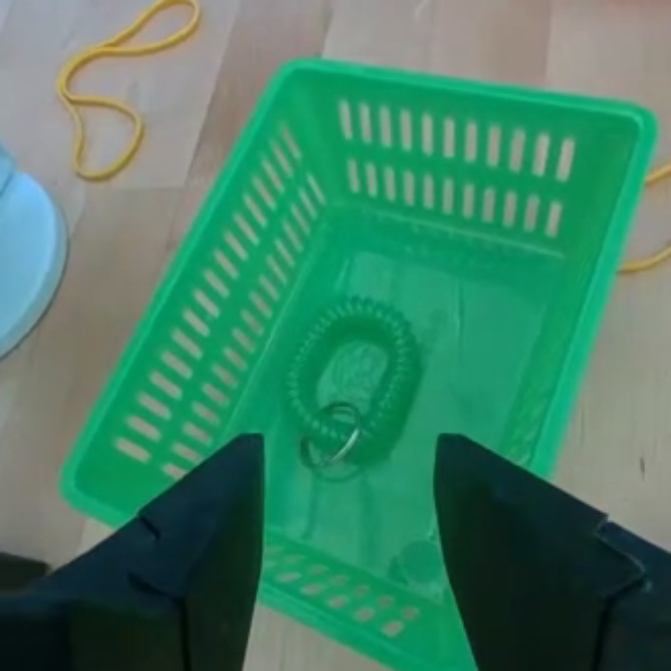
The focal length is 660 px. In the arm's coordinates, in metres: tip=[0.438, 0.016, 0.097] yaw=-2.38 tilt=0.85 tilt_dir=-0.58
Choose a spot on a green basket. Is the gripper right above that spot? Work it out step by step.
Green basket: at (238, 202)
Going straight down, the gripper lands at: (406, 562)
Gap right in the picture ~ -0.038 m
Gap up in the picture ~ 0.100 m
Picture right, in the arm's axes = (cos(yaw), sin(yaw)) = (cos(-2.38), sin(-2.38)) = (-0.724, -0.690)
Picture up, in the arm's axes = (-sin(yaw), cos(yaw)) = (0.690, -0.724)
Move = gap right * picture right + gap up * picture up = -0.038 * (-0.724, -0.690) + 0.100 * (0.690, -0.724) = (0.097, -0.046) m
New position = tip + move = (0.438, 0.016) + (0.097, -0.046) = (0.535, -0.030) m
Distance to move = sqrt(0.097**2 + (-0.046)**2) = 0.107 m
Lined up (within 0.02 m)? 0.107 >= 0.02, so no
